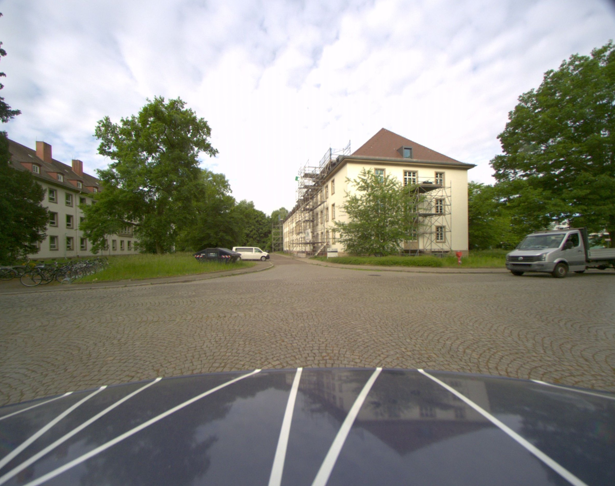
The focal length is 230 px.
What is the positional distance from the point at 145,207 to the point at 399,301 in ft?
109

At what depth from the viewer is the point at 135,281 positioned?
12.5 meters

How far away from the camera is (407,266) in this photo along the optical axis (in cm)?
1805

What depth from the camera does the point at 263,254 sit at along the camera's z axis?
1268 inches

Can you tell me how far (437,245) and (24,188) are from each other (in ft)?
138

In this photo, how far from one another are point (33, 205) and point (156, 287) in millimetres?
16995

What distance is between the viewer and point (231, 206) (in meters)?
56.0

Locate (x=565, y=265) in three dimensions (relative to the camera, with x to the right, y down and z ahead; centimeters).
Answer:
(1210, 108, 1141)

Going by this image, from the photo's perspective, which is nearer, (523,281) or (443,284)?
(443,284)

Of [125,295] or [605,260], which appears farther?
[605,260]

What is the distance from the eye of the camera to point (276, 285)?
33.2 feet

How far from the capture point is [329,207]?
35.2 metres

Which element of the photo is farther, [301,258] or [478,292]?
[301,258]

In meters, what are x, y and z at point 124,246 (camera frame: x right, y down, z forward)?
(-41.04, 0.73, 51.28)

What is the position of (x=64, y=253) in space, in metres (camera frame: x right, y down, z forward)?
(-37.49, 1.54, 34.98)

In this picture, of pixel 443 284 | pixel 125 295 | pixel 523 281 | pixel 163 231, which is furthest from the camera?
pixel 163 231

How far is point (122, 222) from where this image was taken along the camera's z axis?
31002mm

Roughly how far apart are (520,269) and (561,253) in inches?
64.2

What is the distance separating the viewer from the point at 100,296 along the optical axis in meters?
8.52

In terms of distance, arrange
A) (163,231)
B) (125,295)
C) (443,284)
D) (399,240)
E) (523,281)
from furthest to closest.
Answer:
(163,231) → (399,240) → (523,281) → (443,284) → (125,295)

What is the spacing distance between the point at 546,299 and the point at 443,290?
112 inches

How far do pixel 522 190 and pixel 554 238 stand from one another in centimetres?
1471

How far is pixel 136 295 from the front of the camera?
340 inches
